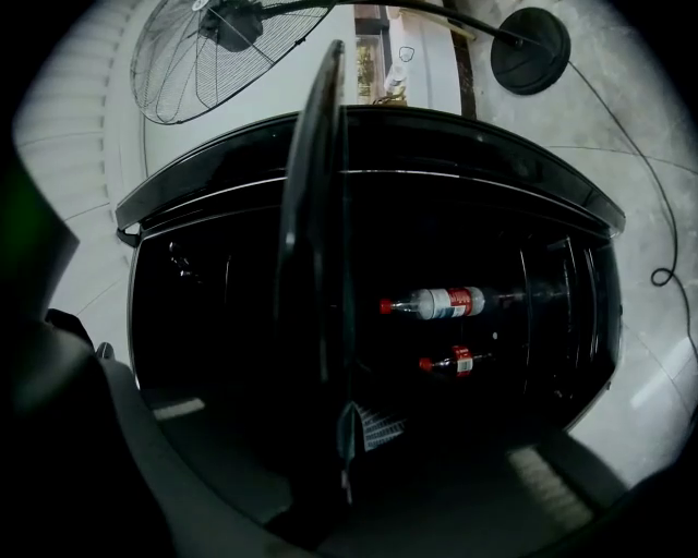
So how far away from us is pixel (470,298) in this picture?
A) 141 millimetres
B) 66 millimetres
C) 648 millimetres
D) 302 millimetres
D)
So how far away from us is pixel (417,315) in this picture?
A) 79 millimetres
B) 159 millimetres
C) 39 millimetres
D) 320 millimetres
D)
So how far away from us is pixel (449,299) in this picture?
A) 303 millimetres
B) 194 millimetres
A)
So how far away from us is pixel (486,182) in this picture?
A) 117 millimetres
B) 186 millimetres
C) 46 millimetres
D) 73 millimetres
A)
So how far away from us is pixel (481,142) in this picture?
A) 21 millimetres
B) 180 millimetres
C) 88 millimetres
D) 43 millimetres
C)
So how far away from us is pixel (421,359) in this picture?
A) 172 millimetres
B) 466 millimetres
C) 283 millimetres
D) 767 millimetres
C)
